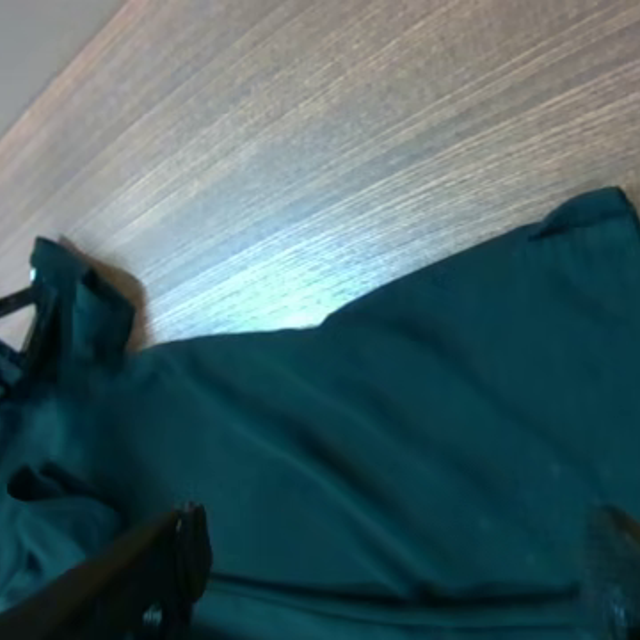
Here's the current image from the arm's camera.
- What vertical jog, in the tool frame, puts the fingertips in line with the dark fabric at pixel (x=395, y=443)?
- Move 0.113 meters down.
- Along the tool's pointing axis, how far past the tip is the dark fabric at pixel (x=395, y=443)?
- That'd be 0.174 meters.
